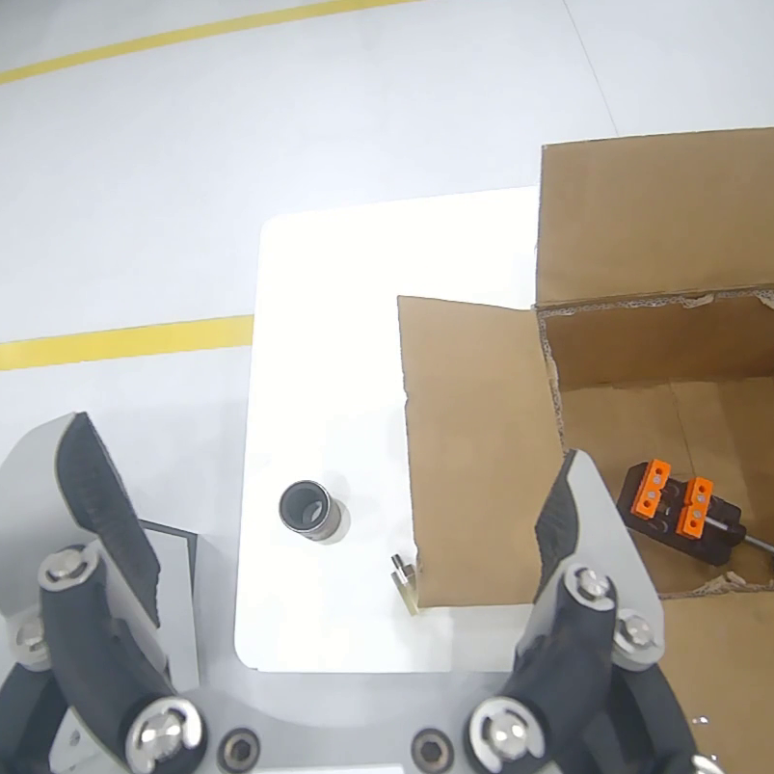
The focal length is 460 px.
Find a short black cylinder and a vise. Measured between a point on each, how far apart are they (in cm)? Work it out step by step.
Short black cylinder: pixel (311, 509), depth ≈ 44.8 cm
Vise: pixel (682, 514), depth ≈ 42.0 cm
Gap in the image plane ≈ 34.9 cm
Depth gap = 44.8 − 42.0 = 2.8 cm
Straight-line distance = √(gap in the image plane² + depth gap²) = √(34.9² + 2.8²) = 35.0 cm
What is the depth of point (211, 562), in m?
1.119
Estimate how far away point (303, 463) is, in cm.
53.3
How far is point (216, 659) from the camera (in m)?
1.047
